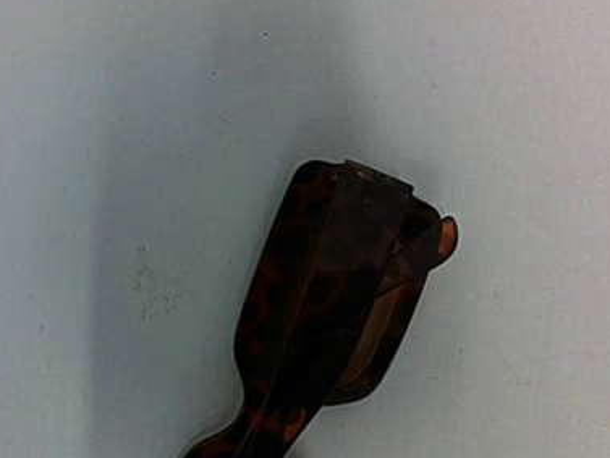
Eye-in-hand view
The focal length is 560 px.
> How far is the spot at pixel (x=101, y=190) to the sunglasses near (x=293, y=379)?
8 centimetres
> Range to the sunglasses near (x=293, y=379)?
13 centimetres
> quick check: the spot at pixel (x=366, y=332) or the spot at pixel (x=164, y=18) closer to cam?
the spot at pixel (x=366, y=332)
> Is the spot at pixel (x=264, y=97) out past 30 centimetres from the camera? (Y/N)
N
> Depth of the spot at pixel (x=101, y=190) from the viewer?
16 centimetres
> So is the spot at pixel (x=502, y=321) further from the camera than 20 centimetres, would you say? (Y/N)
N
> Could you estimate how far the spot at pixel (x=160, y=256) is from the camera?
16 centimetres
